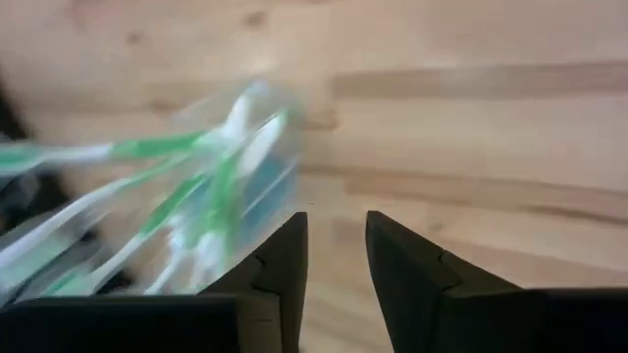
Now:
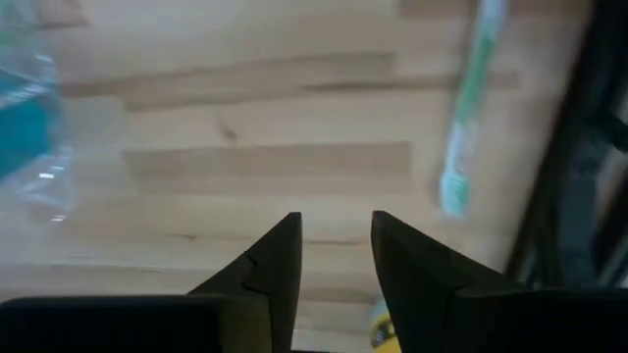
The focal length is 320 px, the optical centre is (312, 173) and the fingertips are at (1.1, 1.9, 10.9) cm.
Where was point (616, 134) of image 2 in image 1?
out of view
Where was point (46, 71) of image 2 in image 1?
[295, 157]
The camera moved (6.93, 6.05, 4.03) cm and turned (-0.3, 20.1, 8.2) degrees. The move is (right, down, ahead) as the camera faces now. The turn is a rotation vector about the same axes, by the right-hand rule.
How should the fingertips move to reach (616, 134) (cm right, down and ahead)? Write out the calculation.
Match in image 1: out of view, so can't triangulate
Depth ≈ 16.8 cm
Right of the camera ≈ 16.2 cm
Down from the camera ≈ -2.1 cm
Offset = (right, down, depth) − fingertips = (16.2, -2.1, 16.8) − (1.1, 1.9, 10.9) = (15.1, -4.0, 5.9) cm
If I closed now, would that point be between the fingertips? no
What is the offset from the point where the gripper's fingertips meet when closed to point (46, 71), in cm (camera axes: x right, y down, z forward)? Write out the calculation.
Match in image 1: (295, 157)
Lens distortion: small
Corrected for the turn = (295, 157) rotated by (0.3, -20.1, -8.2) degrees = (173, 165)
Shift in x = 173 − 46 = 127 px
Pixels from centre = 173 − 312 = -139 px
Depth = (focal length × move right − pixels from centre × move ahead) ÷ shift = (320 × 6.93 − (-139) × 4.03) ÷ 127 = (2217.6 − (-560.17)) ÷ 127 = 2777.77 ÷ 127 = 21.9 cm
Right of the camera ≈ -18.5 cm
Down from the camera ≈ -7.1 cm
Offset = (right, down, depth) − fingertips = (-18.5, -7.1, 21.9) − (1.1, 1.9, 10.9) = (-19.6, -9.0, 11.0) cm
If I closed now, would that point be between the fingertips? no
